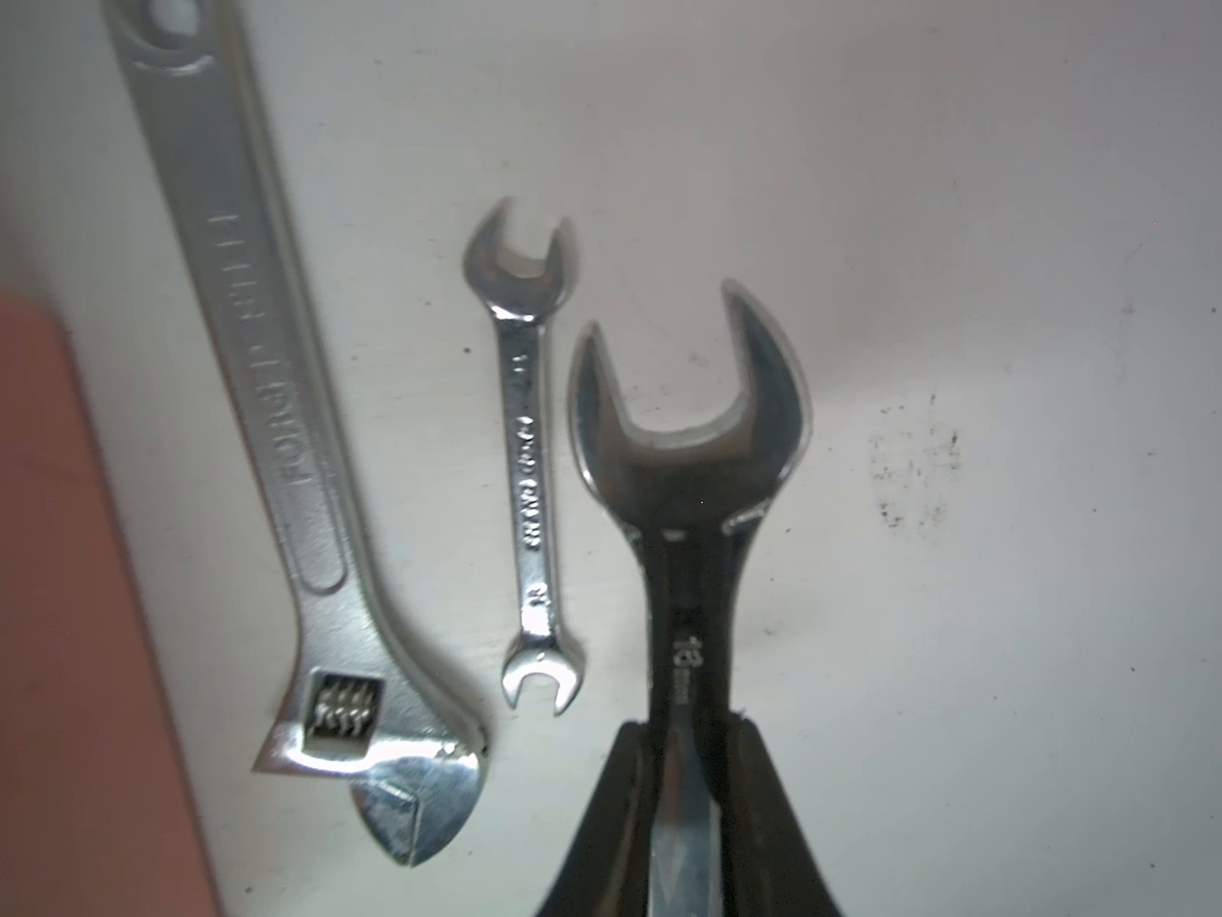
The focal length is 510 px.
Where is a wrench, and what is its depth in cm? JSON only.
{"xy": [522, 300], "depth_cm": 15.7}
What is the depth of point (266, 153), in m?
0.140
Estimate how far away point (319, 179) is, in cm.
14.3
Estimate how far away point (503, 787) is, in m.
0.185
